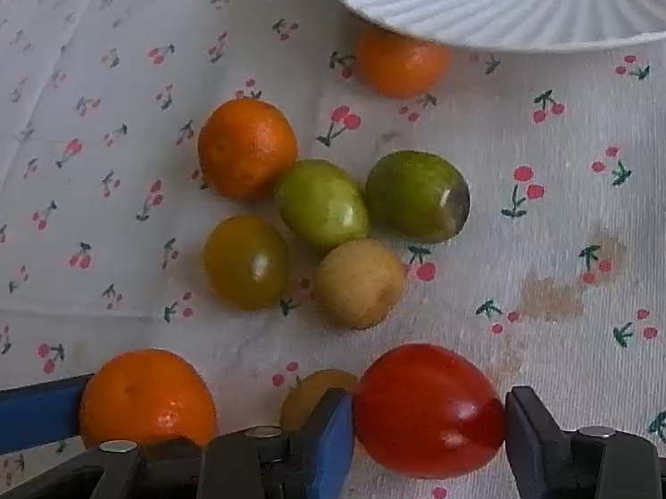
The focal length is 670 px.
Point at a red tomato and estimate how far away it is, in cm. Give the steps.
Location: (422, 407)
Edge pixels: (429, 344), (429, 479)
Size in the image = 479 - 344 = 135 px
Real size ≈ 2.9 cm
Distance from the camera = focal length · real size / size in the image = 670 · 2.9 / 135 = 14.4 cm
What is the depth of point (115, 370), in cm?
17.9
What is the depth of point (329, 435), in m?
0.108
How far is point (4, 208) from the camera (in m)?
0.293
